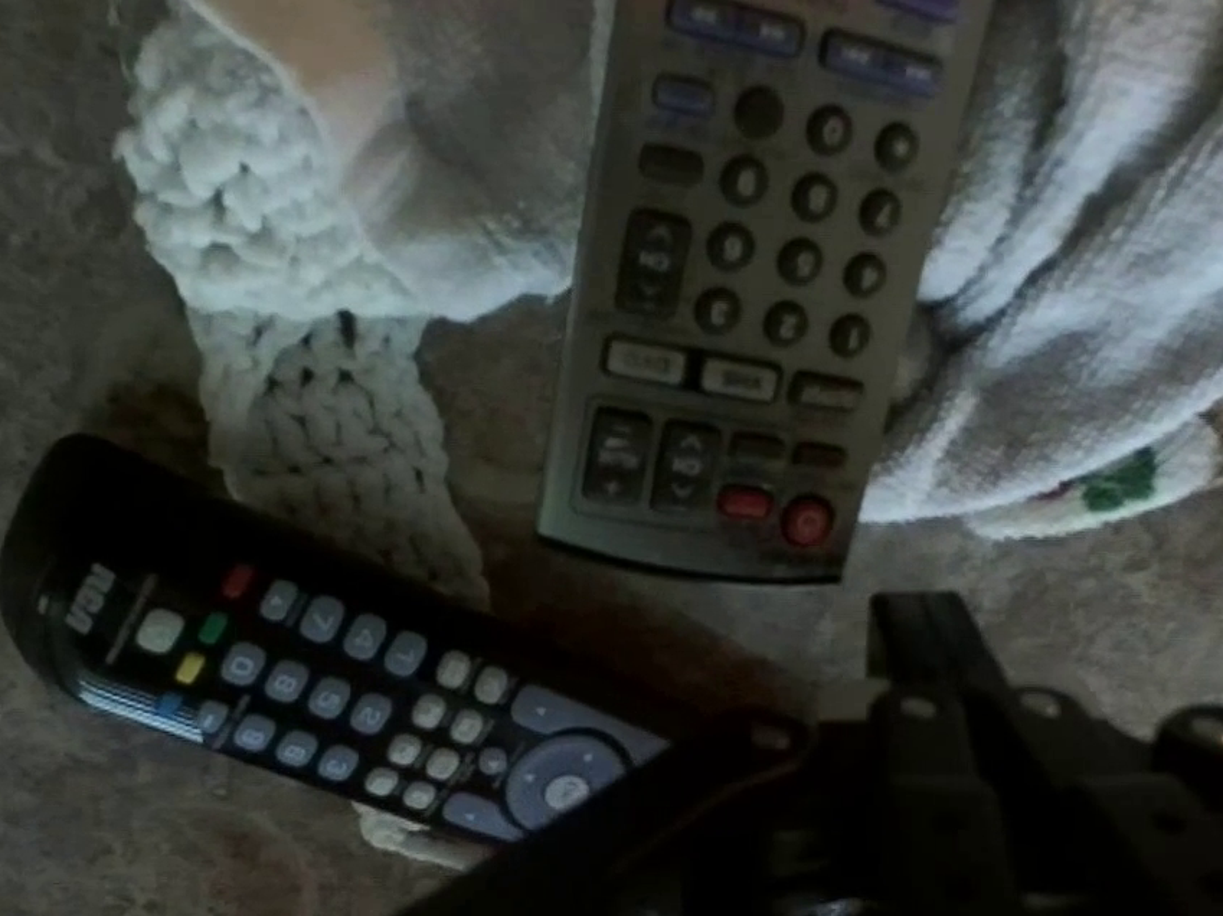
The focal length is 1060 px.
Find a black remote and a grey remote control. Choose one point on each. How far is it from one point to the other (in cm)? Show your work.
Black remote: pixel (353, 679), depth ≈ 20.4 cm
Grey remote control: pixel (748, 288), depth ≈ 14.7 cm
Offset across the image ≈ 9.8 cm
Depth offset = 20.4 - 14.7 = 5.7 cm
Distance = sqrt(offset across the image^2 + depth offset^2) = sqrt(9.8^2 + 5.7^2) = 11.3 cm
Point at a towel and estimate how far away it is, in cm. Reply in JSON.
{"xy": [1145, 247], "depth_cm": 16.2}
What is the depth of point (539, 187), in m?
0.161
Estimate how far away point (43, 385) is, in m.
0.201
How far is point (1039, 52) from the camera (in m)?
0.149
